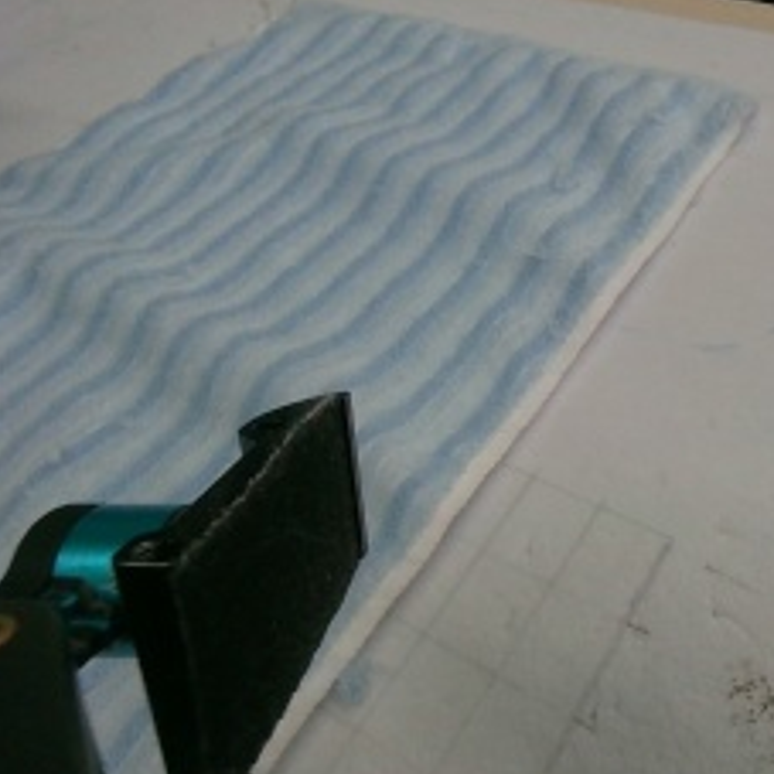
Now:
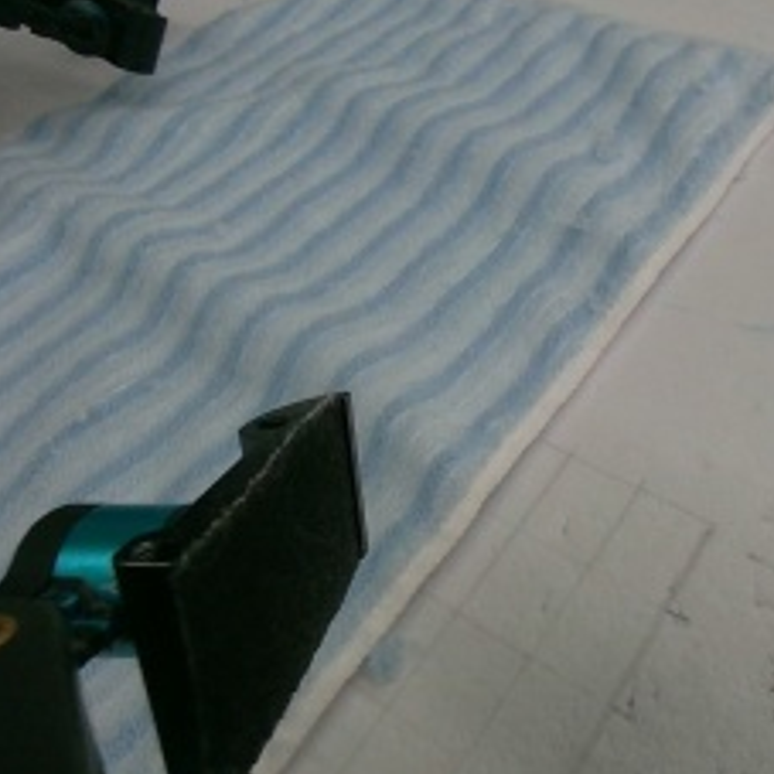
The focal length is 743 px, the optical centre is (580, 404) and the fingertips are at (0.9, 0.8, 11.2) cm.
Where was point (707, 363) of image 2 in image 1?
[664, 383]
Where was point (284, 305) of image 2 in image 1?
[253, 341]
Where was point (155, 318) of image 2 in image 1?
[126, 359]
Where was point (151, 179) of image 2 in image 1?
[122, 222]
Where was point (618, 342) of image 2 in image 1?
[578, 366]
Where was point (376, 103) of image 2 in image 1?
[342, 143]
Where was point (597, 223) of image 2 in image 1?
[556, 252]
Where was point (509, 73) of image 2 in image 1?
[471, 109]
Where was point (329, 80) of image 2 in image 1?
[295, 121]
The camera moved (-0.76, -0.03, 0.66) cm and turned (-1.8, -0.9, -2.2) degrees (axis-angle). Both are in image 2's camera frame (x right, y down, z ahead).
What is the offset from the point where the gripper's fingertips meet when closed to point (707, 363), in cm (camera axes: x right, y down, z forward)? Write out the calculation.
Match in image 1: (664, 383)
Lens distortion: small
Corrected for the turn = (664, 383) rotated by (1.8, 0.9, 2.2) degrees = (677, 363)
Parallax in x = 677 - 707 = -30 px
Pixels from centre = 677 - 580 = 97 px
Depth = (focal length * move right - pixels from centre * move ahead) / parallax = (743 * (-0.76) - 97 * 0.66) / (-30) = (-564.68 - 64.02) / (-30) = -628.7 / (-30) = 21.0 cm
Right of the camera = (x - centre x) * depth / focal length = (707 - 580) * 21.0 / 743 = 3.6 cm
Down from the camera = (y - centre y) * depth / focal length = (363 - 404) * 21.0 / 743 = -1.2 cm
From the fingertips = (right, down, depth) - fingertips = (3.6, -1.2, 21.0) - (0.9, 0.8, 11.2) = (2.7, -2.0, 9.8) cm
Is that point where the fingertips would close? no
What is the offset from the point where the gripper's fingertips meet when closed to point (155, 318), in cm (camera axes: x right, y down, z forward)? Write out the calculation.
Match in image 1: (126, 359)
Lens distortion: small
Corrected for the turn = (126, 359) rotated by (1.8, 0.9, 2.2) degrees = (143, 319)
Parallax in x = 143 - 155 = -12 px
Pixels from centre = 143 - 580 = -437 px
Depth = (focal length * move right - pixels from centre * move ahead) / parallax = (743 * (-0.76) - (-437) * 0.66) / (-12) = (-564.68 - (-288.42)) / (-12) = -276.26 / (-12) = 23.0 cm
Right of the camera = (x - centre x) * depth / focal length = (155 - 580) * 23.0 / 743 = -13.2 cm
Down from the camera = (y - centre y) * depth / focal length = (318 - 404) * 23.0 / 743 = -2.7 cm
From the fingertips = (right, down, depth) - fingertips = (-13.2, -2.7, 23.0) - (0.9, 0.8, 11.2) = (-14.1, -3.5, 11.8) cm
Is that point where the fingertips would close? no
